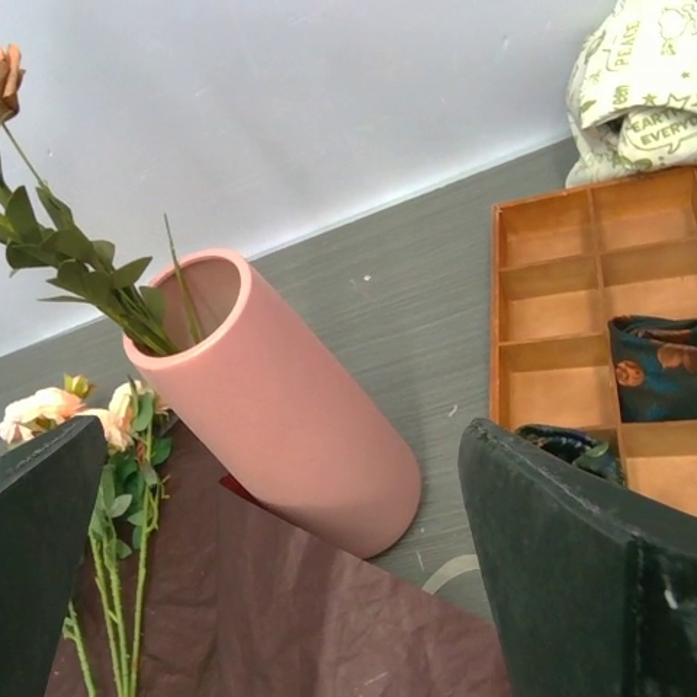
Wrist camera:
Grasp planning: width of the vase? Reply in plain English.
A grasp on the vase requires a jaw opening of about 10.1 centimetres.
